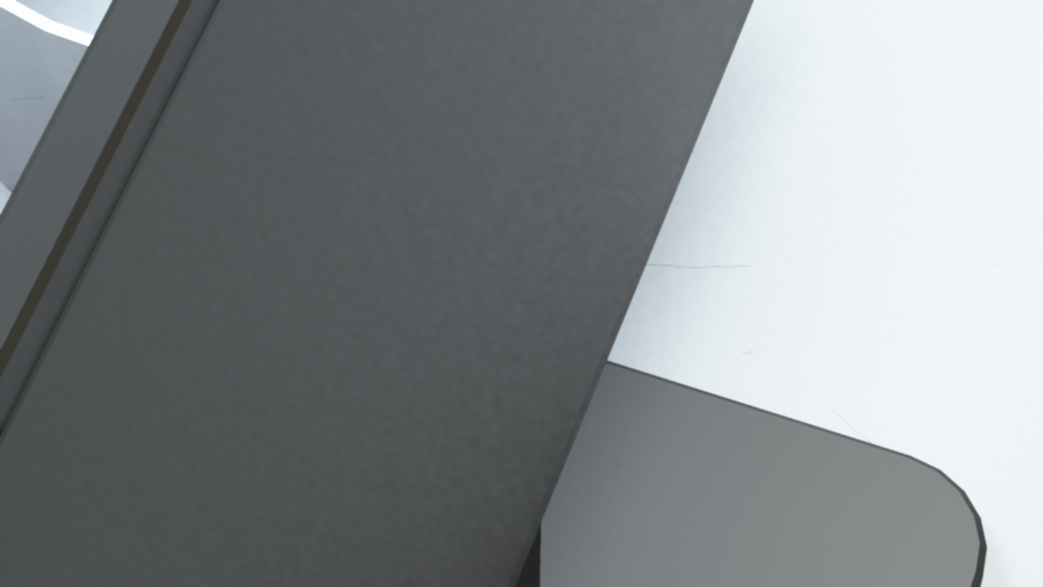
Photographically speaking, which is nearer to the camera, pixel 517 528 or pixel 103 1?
pixel 517 528

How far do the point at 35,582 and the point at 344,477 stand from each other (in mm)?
139

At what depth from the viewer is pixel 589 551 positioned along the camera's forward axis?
85.9 centimetres

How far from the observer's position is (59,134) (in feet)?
1.240

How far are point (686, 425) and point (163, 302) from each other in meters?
0.474

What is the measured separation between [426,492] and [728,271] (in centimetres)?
32.5

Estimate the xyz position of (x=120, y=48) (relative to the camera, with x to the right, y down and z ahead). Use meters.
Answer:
(-0.042, -0.026, 0.384)

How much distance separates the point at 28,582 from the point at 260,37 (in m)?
0.069

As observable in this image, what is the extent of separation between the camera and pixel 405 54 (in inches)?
19.22

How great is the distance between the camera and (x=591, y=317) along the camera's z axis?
704 millimetres

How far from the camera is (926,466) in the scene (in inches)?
34.29

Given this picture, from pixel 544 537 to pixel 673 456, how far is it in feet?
0.124

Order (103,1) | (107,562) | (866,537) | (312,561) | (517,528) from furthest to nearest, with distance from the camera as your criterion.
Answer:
(103,1), (866,537), (517,528), (312,561), (107,562)

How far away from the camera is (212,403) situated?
0.445 meters

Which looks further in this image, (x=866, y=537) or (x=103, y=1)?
(x=103, y=1)

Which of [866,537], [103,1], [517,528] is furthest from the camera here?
[103,1]

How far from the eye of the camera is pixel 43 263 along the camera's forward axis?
370mm

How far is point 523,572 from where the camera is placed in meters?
0.784

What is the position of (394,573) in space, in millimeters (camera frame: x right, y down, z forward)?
(-20, 45, 590)

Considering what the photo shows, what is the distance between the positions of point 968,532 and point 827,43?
0.496 ft

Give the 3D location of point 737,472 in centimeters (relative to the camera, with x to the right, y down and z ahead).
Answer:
(5.1, 4.3, 87.0)

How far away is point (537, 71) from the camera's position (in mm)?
579
